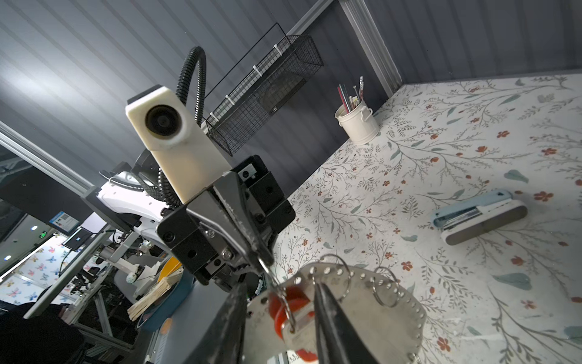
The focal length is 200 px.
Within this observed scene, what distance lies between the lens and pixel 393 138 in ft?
1.897

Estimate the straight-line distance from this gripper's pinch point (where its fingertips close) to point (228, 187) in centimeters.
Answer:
7.9

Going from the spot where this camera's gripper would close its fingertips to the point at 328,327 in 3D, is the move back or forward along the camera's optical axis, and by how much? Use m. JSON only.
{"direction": "back", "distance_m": 0.022}

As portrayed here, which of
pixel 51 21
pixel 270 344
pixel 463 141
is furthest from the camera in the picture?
pixel 51 21

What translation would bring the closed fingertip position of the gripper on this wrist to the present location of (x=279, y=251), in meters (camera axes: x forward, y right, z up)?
(0.510, -0.001, -0.154)

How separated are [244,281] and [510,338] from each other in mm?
459

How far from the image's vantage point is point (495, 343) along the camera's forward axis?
0.232 m

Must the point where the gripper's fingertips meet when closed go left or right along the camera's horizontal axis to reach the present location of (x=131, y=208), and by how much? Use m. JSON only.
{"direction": "left", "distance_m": 0.274}

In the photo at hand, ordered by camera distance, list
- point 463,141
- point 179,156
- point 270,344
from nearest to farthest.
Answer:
point 270,344
point 179,156
point 463,141

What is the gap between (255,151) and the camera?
2.499 ft

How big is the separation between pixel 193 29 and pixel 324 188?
598 millimetres

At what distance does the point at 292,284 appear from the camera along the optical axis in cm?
9.8

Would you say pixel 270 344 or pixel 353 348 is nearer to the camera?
pixel 353 348

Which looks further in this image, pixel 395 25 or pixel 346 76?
pixel 346 76

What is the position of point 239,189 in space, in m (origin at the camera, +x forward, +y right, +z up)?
(0.144, -0.029, -0.008)

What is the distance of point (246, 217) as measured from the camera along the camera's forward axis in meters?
0.117

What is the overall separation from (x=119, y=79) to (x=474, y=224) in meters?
0.881

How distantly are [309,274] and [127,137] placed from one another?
76.5 cm

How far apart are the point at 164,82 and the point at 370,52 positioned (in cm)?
70.3

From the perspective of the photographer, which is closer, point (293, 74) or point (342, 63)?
point (293, 74)

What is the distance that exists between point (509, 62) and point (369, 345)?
2.199 feet

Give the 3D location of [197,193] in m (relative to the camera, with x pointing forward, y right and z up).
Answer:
(0.175, -0.071, -0.013)

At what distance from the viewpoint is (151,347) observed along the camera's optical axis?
0.746 metres

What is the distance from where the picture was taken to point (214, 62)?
641 mm

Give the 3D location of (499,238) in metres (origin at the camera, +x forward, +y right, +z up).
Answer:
(0.288, 0.310, -0.080)

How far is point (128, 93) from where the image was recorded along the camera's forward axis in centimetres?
61.7

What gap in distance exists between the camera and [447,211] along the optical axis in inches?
13.00
